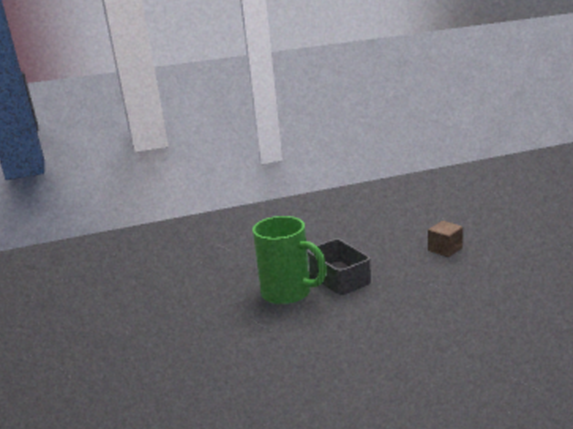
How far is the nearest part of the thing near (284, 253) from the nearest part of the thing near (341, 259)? ~1.5 cm.
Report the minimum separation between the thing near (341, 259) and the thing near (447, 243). ~12.0 cm.
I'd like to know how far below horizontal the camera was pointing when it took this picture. ~24 deg.
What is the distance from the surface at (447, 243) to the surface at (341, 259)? ~15.9 cm.
